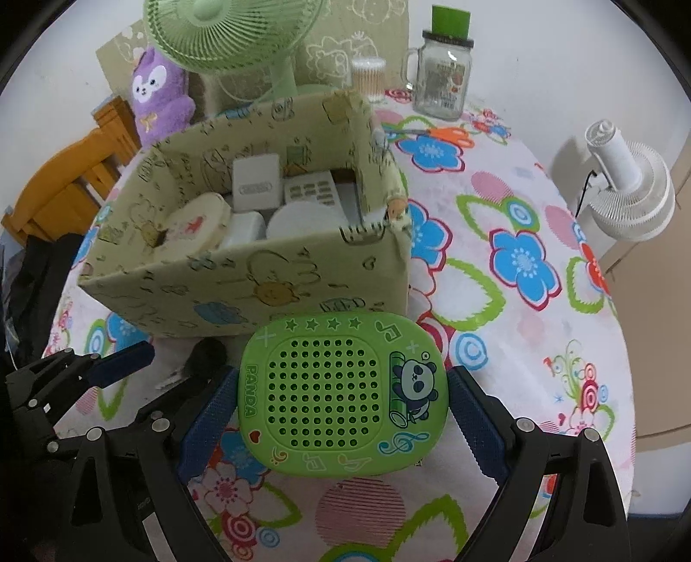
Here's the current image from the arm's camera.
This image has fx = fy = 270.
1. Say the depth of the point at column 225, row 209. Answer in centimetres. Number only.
16.7
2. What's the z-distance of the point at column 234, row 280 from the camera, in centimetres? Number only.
10.9
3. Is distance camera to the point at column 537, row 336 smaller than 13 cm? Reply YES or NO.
NO
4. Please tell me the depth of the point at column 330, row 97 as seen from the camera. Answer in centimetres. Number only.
16.3
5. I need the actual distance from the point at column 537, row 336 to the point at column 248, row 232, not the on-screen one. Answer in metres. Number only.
0.228
